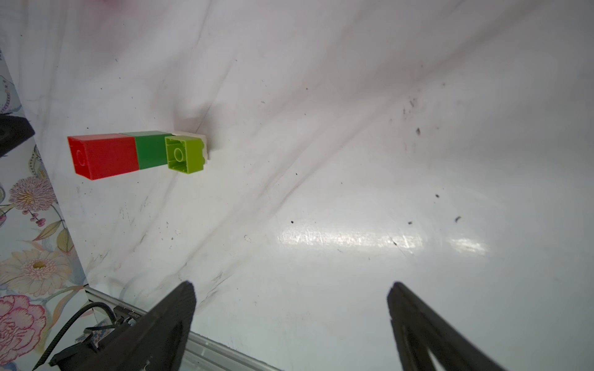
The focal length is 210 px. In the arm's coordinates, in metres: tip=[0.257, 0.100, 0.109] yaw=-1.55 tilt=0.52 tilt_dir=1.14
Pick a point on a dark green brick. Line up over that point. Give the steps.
Dark green brick: pixel (151, 153)
Where the gripper would land: (344, 214)
Offset right in the picture ~ -0.186 m
Offset up in the picture ~ 0.043 m
Picture right, in the arm's axes = (cos(yaw), sin(yaw)) = (cos(-1.55), sin(-1.55)) = (0.021, -1.000)
Picture up, in the arm's axes = (-sin(yaw), cos(yaw)) = (1.000, 0.021)
Move = offset right * picture right + offset up * picture up = -0.186 * (0.021, -1.000) + 0.043 * (1.000, 0.021) = (0.039, 0.187) m
Goal = tip + move = (0.257, 0.100) + (0.039, 0.187) = (0.296, 0.287) m
Length of the move = sqrt(0.039**2 + 0.187**2) = 0.191 m
Lined up before the move (within 0.02 m)? 0.191 >= 0.02, so no
